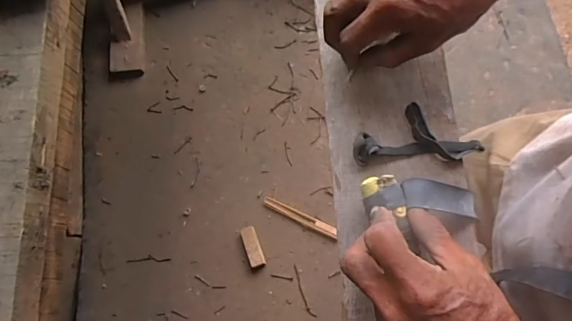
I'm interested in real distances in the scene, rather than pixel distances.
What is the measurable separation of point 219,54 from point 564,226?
1.141m

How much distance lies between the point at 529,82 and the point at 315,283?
0.856 m

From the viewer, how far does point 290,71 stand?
1299 millimetres

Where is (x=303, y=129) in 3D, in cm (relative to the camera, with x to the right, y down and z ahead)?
(5.1, -9.3, 125.7)

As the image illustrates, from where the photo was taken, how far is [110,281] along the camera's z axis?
116.7 centimetres

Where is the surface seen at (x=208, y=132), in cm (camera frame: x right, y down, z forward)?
(-23.3, -8.5, 127.3)

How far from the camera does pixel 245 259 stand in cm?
115.0

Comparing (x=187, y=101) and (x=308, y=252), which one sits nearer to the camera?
(x=308, y=252)

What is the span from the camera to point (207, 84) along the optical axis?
1311mm

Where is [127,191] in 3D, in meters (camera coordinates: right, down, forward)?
(-0.461, 0.091, 1.242)

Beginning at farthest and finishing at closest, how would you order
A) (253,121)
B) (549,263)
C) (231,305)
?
(253,121) > (231,305) > (549,263)

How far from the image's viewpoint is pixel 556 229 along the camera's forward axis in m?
0.363

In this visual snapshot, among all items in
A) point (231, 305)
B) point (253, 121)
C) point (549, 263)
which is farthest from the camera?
point (253, 121)

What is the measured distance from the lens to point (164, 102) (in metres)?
1.305

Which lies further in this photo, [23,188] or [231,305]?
[231,305]

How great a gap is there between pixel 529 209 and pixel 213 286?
89.2cm

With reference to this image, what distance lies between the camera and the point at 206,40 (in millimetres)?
1349

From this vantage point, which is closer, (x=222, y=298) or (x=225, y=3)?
(x=222, y=298)

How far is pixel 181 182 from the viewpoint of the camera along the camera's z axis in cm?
123.5

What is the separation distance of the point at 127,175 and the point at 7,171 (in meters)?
0.886

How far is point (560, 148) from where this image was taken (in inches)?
17.03

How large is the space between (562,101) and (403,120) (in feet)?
3.573

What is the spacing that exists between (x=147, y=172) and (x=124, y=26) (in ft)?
1.539
